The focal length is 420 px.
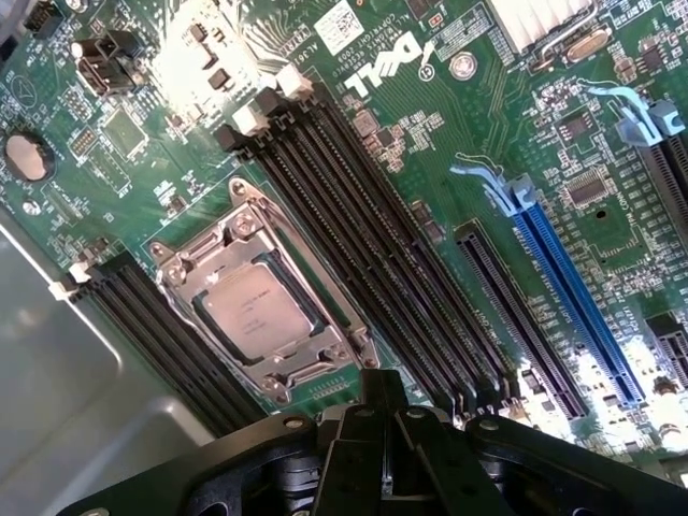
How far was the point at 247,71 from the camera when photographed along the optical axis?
0.148m

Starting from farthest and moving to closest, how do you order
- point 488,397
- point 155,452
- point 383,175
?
point 155,452
point 488,397
point 383,175

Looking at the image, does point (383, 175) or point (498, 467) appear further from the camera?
point (383, 175)

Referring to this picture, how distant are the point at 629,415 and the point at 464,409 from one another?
6.5 cm

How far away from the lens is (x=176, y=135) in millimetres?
166

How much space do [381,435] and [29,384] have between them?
174mm

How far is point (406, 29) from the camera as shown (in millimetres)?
130

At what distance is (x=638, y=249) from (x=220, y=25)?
0.526ft

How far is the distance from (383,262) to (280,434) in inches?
3.30

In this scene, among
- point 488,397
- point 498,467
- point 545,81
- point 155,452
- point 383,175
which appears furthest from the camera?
point 155,452

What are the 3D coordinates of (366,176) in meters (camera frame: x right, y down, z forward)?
(0.008, -0.030, 0.149)

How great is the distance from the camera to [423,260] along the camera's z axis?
157 millimetres

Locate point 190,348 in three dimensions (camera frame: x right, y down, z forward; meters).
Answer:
(-0.076, 0.043, 0.209)

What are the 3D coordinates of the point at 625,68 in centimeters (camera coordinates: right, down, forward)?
(8.0, -5.5, 11.9)

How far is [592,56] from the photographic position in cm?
12.0

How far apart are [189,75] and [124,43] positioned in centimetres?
2.3

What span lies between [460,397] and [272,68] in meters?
0.149

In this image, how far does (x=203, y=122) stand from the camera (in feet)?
0.527

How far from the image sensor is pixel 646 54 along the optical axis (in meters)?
0.116

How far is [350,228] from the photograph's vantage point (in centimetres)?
15.9

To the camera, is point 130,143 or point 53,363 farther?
point 53,363

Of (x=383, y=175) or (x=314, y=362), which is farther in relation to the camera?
(x=314, y=362)

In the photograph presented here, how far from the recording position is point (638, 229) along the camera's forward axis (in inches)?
5.41
